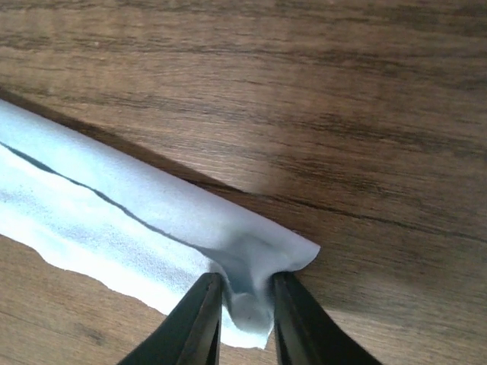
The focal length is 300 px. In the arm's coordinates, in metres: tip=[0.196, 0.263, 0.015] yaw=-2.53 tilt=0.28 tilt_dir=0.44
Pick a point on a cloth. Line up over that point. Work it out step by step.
Cloth: pixel (109, 218)
Spot straight below the gripper: (246, 289)
Gap right in the picture: about -0.047 m
Gap up in the picture: about 0.020 m
Picture right, in the arm's axes = (cos(yaw), sin(yaw)) = (cos(-2.53), sin(-2.53)) = (-0.819, -0.574)
Picture up, in the arm's axes = (-sin(yaw), cos(yaw)) = (0.574, -0.819)
Move = gap right * picture right + gap up * picture up = -0.047 * (-0.819, -0.574) + 0.020 * (0.574, -0.819) = (0.050, 0.011) m
New position = tip + move = (0.196, 0.263) + (0.050, 0.011) = (0.246, 0.274) m
Length of the move = sqrt(0.050^2 + 0.011^2) = 0.051 m
Lined up already (within 0.02 m)? 0.051 >= 0.02, so no
